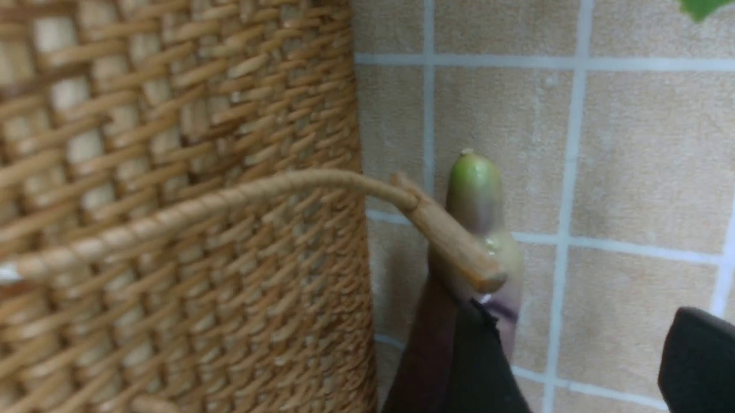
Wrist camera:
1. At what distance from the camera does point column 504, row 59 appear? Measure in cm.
13.8 cm
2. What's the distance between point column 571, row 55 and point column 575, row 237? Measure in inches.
1.9 in
